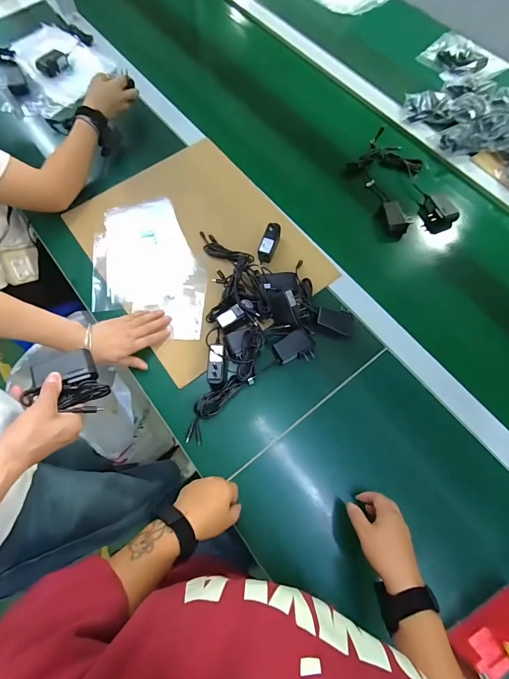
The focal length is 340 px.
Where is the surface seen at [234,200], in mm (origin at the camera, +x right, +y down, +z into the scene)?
(-46, -317, 782)

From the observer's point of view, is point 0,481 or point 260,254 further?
point 260,254

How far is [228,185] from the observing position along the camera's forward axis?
79.2 centimetres

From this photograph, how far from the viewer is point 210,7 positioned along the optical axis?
46.22 inches

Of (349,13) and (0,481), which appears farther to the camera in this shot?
(349,13)

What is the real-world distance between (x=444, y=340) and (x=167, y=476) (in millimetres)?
992

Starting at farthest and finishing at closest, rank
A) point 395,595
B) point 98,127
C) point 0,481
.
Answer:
1. point 98,127
2. point 395,595
3. point 0,481

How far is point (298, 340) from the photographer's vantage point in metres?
0.620

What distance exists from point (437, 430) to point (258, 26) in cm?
125.9

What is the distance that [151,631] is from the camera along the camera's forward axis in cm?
22.2

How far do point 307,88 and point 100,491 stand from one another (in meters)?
1.220

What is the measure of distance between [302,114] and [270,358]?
919 millimetres

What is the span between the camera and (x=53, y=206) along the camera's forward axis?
0.729 m

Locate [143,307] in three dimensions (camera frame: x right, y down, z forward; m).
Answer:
(-0.217, -0.063, 0.671)

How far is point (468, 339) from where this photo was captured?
106.2 cm

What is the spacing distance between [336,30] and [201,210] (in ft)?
2.500

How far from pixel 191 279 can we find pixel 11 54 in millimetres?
851

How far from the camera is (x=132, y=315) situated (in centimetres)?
64.5

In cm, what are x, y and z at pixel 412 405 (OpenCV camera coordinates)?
(29.4, 12.2, 63.7)

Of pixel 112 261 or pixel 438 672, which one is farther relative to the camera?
pixel 112 261

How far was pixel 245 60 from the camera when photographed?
116.1cm

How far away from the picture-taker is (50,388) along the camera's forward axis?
405mm

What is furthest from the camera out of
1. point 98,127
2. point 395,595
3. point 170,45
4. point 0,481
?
point 170,45
